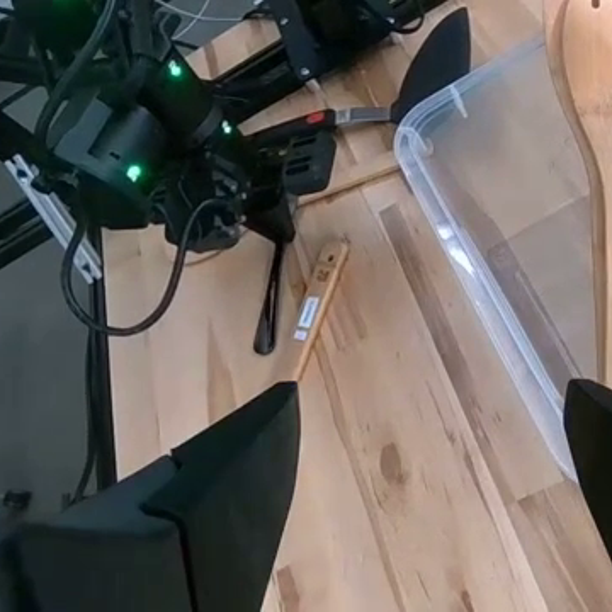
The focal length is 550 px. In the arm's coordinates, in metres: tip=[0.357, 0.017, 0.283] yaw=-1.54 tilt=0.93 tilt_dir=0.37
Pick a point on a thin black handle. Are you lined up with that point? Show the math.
Thin black handle: at (267, 298)
Going straight down, the gripper lands at: (597, 540)
Gap right in the image ≈ -0.255 m
Gap up in the image ≈ 0.218 m
Image right, in the arm's axes = (cos(yaw), sin(yaw)) = (cos(-1.54), sin(-1.54)) = (0.031, -1.000)
Image up, in the arm's axes = (-sin(yaw), cos(yaw)) = (1.000, 0.031)
Move = gap right × image right + gap up × image up = -0.255 × (0.031, -1.000) + 0.218 × (1.000, 0.031) = (0.210, 0.262) m
New position = tip + move = (0.357, 0.017) + (0.210, 0.262) = (0.567, 0.279) m
Distance to move = √(0.210² + 0.262²) = 0.336 m
Lined up (within 0.02 m)? 0.336 ≥ 0.02, so no
